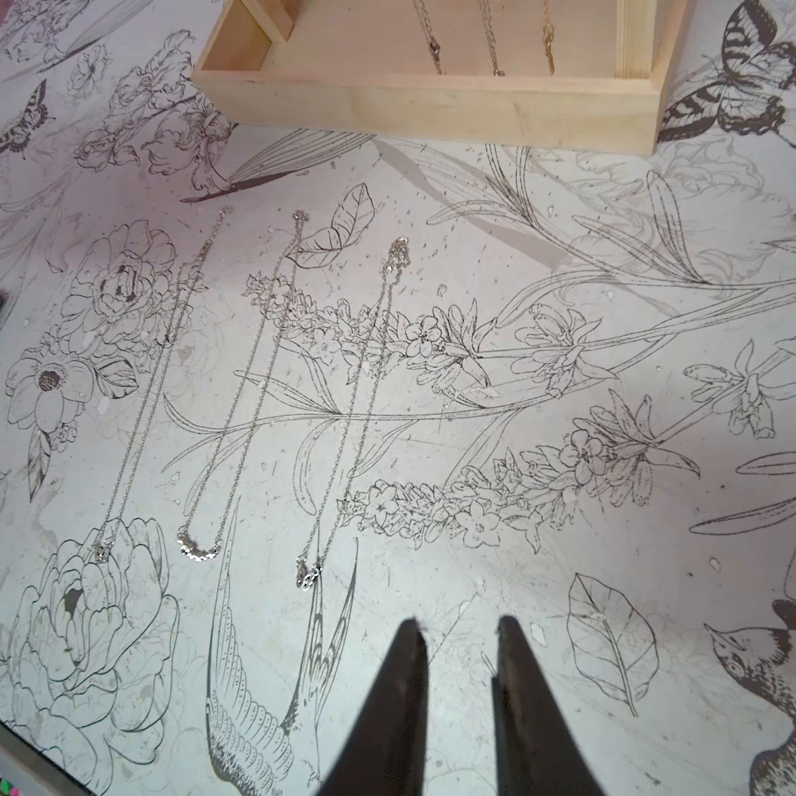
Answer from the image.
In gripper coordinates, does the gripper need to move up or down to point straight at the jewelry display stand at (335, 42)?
Up.
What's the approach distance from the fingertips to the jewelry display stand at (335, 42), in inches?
12.9 in.
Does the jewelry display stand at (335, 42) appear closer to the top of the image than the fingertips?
Yes.
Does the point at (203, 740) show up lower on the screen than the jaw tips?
Yes.
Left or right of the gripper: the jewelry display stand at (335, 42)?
Left.
